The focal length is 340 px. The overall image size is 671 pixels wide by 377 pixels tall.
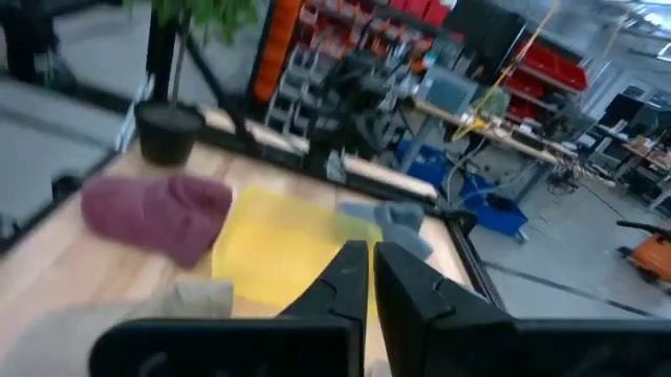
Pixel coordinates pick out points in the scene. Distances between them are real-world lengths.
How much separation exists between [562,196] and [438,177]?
1939 millimetres

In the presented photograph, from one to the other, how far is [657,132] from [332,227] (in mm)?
5035

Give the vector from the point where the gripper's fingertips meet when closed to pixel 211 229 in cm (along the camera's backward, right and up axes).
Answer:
(-35.9, -18.6, -3.7)

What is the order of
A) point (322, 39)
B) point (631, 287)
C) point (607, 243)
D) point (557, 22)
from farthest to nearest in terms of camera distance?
point (557, 22) > point (607, 243) > point (631, 287) > point (322, 39)

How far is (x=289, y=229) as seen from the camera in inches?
23.34

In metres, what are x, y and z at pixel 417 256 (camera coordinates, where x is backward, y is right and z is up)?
(-0.613, 0.147, -0.120)

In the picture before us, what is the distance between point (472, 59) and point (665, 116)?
2417 millimetres

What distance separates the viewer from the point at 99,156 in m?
0.560

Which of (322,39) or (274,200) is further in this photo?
(322,39)

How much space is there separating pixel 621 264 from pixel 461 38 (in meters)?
2.536

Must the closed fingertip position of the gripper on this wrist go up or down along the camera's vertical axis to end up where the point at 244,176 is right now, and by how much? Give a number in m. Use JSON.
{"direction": "up", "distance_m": 0.046}

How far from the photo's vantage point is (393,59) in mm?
2025

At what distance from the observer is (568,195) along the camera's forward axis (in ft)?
12.769

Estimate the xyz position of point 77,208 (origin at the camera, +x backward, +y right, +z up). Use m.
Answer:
(-0.465, -0.363, -0.026)

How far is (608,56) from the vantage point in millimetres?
4067

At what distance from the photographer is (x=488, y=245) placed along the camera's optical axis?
233.5 cm

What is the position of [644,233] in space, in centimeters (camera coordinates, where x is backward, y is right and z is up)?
(-336.0, 309.9, -43.2)

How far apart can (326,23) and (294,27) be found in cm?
24.5

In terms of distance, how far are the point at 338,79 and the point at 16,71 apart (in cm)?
61.4

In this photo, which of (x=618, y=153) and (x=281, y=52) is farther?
(x=618, y=153)

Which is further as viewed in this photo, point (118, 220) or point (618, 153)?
point (618, 153)

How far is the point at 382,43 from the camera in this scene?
199.2 cm

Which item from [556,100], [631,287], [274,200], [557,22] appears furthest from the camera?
[557,22]

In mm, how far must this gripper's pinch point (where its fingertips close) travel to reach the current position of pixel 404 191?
750

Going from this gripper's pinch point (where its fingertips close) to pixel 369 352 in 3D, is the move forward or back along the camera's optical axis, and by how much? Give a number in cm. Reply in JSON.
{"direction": "forward", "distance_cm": 35.2}

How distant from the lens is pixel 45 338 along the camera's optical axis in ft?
0.975

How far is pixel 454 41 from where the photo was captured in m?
3.333
